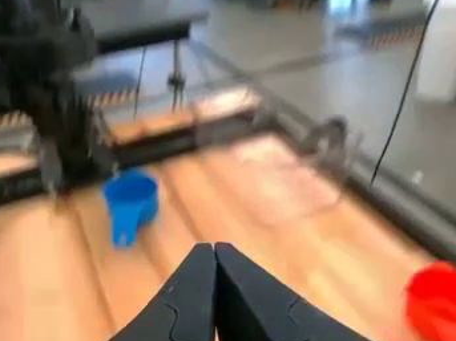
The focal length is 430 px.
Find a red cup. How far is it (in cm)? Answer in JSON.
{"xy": [450, 296], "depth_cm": 46.1}
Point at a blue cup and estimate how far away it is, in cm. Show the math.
Location: (130, 191)
Opposite edges: (109, 212), (158, 202)
Size in pixels = √((158 − 109)² + (212 − 202)²) = 50 px
Real size ≈ 7.0 cm
Distance from the camera = focal length × real size ÷ size in pixels = 430 × 7.0 ÷ 50 = 60.2 cm
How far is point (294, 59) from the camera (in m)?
3.337
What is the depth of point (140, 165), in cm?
75.3
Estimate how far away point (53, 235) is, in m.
0.627
